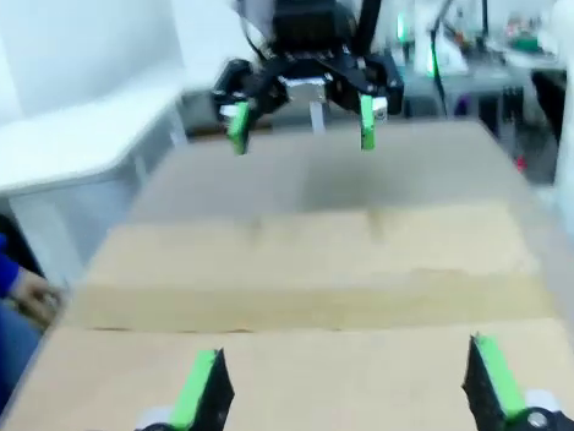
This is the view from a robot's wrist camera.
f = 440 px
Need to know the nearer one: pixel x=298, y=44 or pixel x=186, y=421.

pixel x=186, y=421

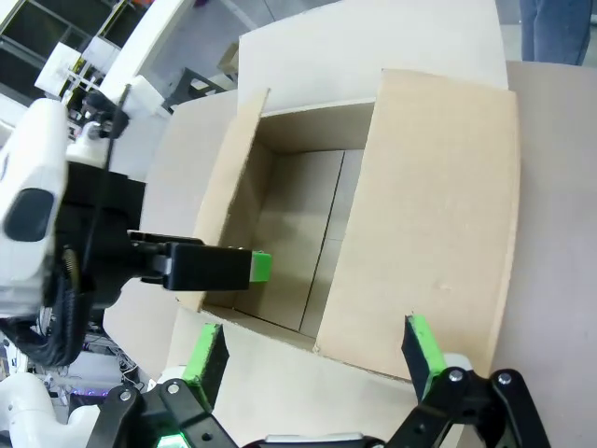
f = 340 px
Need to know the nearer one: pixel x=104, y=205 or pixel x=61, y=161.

pixel x=61, y=161

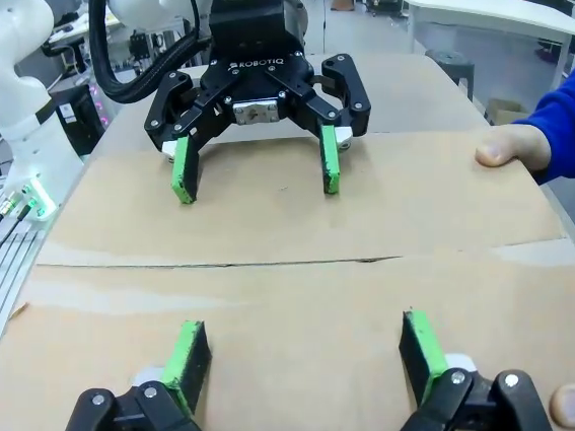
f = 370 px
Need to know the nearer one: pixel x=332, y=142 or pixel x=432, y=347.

pixel x=432, y=347

